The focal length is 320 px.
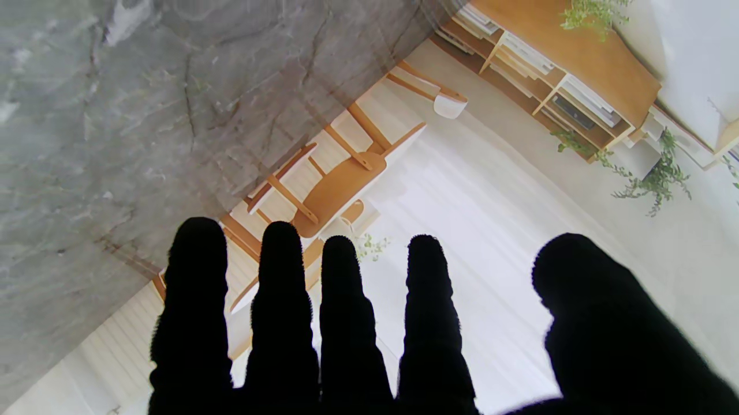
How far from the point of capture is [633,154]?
1.617 feet

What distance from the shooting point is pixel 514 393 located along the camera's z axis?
410 millimetres

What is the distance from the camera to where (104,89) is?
16.4 cm

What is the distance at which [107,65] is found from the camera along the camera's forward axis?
0.15 metres

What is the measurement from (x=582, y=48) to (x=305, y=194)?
1.785 feet

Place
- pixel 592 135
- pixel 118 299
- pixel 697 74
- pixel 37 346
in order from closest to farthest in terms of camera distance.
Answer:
pixel 37 346 → pixel 118 299 → pixel 592 135 → pixel 697 74

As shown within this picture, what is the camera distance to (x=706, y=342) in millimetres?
438

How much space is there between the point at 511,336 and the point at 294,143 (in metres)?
0.41

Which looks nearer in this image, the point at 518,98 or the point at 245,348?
the point at 245,348

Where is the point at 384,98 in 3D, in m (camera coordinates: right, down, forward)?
(0.039, -0.188, 0.530)

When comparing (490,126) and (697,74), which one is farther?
(697,74)

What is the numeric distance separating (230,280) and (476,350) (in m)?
0.37

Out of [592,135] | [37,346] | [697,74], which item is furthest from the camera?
[697,74]

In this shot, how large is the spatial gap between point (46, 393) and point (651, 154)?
38.49 inches

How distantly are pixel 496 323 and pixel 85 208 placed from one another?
1.526 feet

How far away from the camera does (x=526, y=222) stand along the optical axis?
46.4 cm

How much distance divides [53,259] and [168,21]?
21.8 centimetres

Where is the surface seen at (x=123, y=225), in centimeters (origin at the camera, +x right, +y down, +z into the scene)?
(-21.9, 1.4, 28.8)

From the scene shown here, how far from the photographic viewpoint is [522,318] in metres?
0.43

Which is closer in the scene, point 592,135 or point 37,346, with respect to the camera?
point 37,346

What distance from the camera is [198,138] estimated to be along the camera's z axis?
268 millimetres

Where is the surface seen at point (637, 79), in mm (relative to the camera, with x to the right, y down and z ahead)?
(485, -231, 547)

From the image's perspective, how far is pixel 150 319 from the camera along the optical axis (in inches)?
18.59
